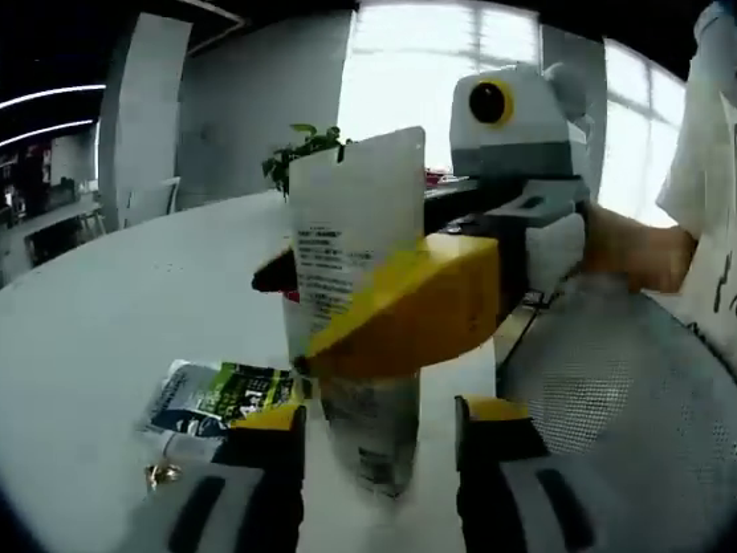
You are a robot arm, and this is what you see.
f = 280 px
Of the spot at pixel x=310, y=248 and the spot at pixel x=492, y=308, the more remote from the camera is the spot at pixel x=310, y=248.
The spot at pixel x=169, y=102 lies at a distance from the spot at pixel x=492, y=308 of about 323.9 centimeters.
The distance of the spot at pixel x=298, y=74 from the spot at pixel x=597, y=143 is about 282.9 centimeters.
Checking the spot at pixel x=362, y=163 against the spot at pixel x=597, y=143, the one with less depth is the spot at pixel x=362, y=163.
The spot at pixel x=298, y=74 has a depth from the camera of 216.9 centimeters.
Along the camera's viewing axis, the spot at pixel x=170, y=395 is 21.5 centimeters out.
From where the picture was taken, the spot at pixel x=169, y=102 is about 186.8 centimeters away.
